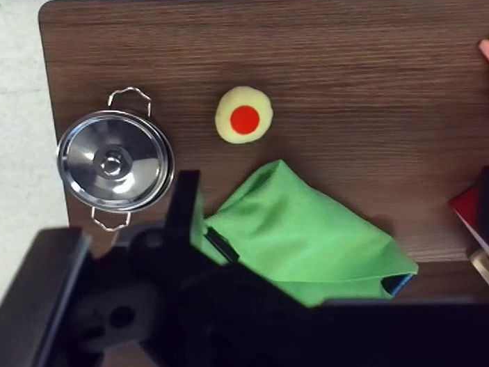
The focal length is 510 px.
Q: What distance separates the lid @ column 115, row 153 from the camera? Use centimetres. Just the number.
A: 44.1
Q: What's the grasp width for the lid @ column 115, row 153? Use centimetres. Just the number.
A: 9.8
